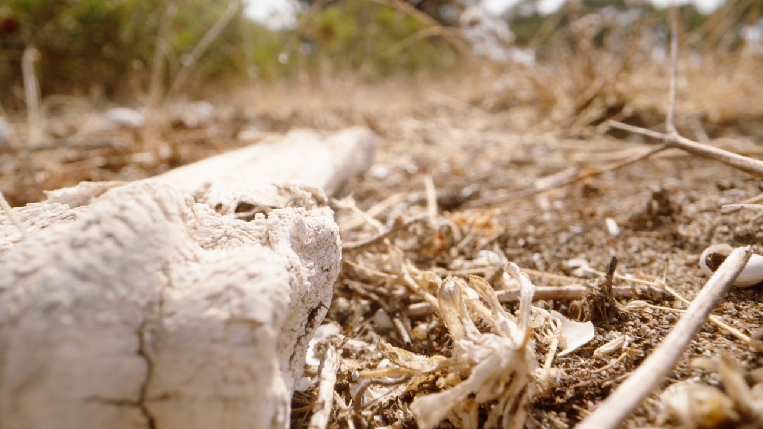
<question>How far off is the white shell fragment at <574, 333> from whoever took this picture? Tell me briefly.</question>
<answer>14.5 cm.</answer>
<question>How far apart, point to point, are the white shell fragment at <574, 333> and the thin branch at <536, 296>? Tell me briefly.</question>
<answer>Around 2.1 cm, point to point.</answer>
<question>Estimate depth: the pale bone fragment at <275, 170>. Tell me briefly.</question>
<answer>Maybe 24.3 cm.</answer>
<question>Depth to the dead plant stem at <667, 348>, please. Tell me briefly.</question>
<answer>Its depth is about 10.7 cm.</answer>
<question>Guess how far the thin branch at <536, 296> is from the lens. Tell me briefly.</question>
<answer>Roughly 16.4 cm from the viewpoint.</answer>
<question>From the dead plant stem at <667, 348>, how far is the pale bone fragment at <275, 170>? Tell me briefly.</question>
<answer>Looks like 18.5 cm.</answer>
